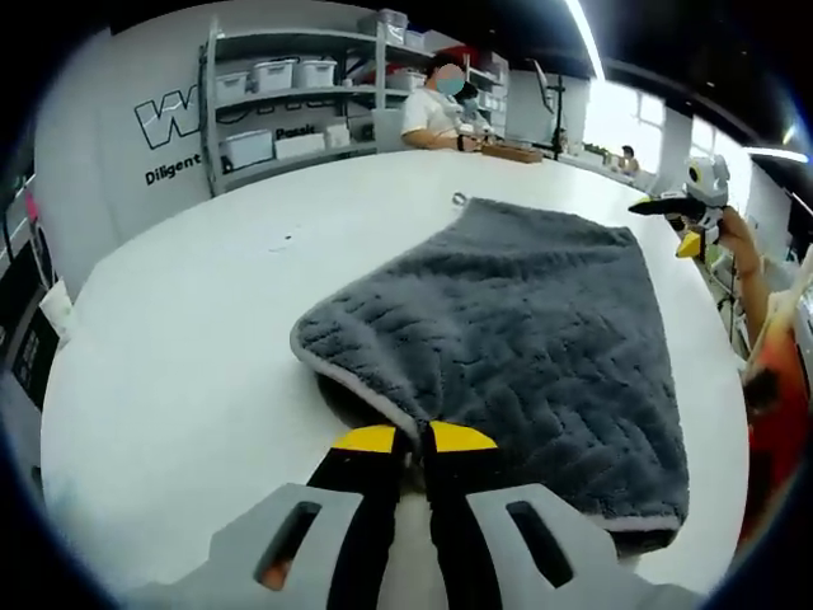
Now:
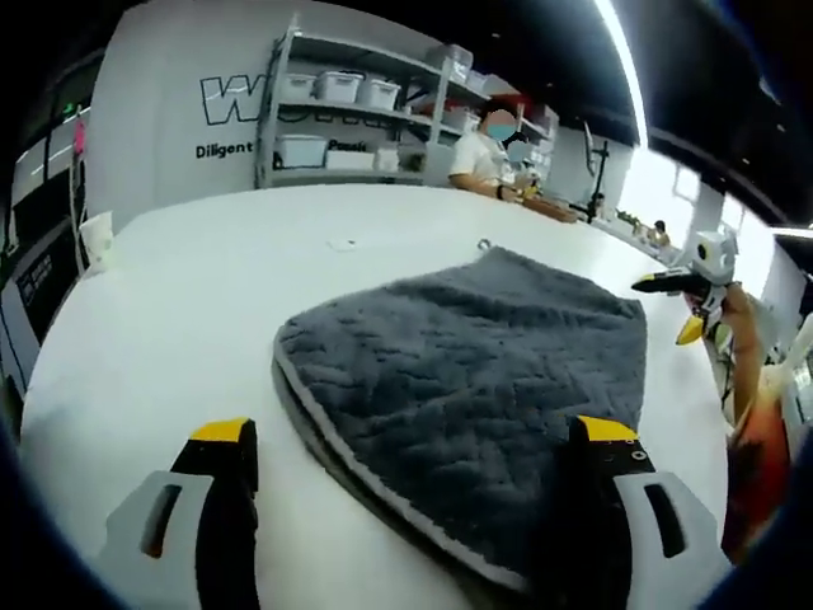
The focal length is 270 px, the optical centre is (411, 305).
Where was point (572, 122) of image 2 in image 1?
[522, 64]
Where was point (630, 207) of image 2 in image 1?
[596, 140]
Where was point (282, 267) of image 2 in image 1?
[222, 284]
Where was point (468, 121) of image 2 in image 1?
[413, 80]
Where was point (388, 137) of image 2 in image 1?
[334, 114]
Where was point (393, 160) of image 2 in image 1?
[343, 135]
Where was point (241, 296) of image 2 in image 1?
[183, 330]
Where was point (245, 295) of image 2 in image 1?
[187, 328]
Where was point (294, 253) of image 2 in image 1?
[233, 263]
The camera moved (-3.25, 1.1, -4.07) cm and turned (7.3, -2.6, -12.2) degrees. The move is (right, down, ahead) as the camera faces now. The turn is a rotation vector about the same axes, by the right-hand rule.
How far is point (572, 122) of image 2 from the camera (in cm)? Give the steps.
In image 1: (522, 64)
Lens distortion: too large to triangulate
Depth ≈ 372.2 cm
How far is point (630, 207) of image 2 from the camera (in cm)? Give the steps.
In image 1: (596, 140)
Lens distortion: too large to triangulate
Depth ≈ 361.6 cm
